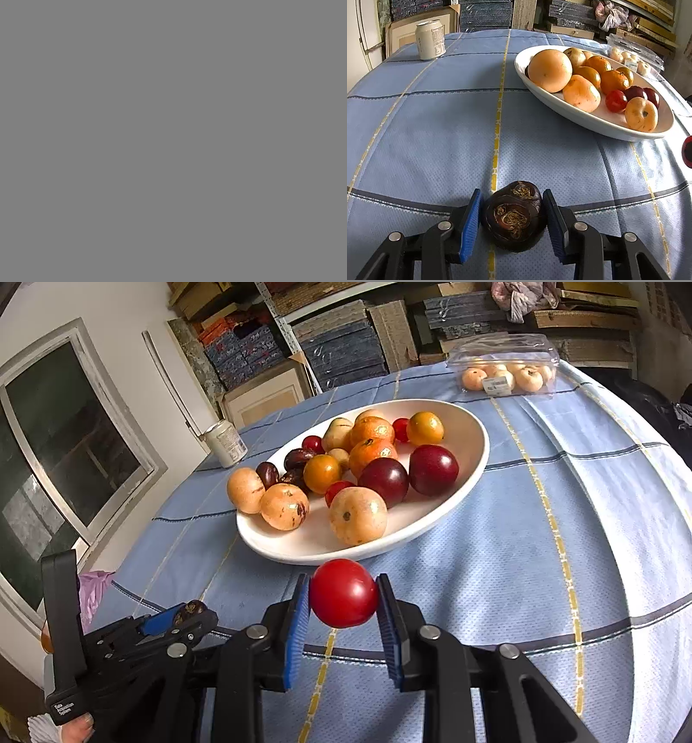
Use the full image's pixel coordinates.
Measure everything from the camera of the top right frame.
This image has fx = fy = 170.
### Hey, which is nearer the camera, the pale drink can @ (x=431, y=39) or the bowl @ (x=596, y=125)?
The nearer one is the bowl.

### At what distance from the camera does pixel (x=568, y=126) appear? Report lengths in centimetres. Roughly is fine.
Approximately 19 centimetres.

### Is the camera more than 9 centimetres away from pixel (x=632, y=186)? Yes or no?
yes

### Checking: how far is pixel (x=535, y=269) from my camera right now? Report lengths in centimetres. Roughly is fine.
It's roughly 9 centimetres from the lens.

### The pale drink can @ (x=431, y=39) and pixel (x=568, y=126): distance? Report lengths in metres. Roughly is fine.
The distance is about 0.33 metres.

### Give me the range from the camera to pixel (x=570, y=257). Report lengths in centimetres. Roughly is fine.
The camera is 6 centimetres from pixel (x=570, y=257).

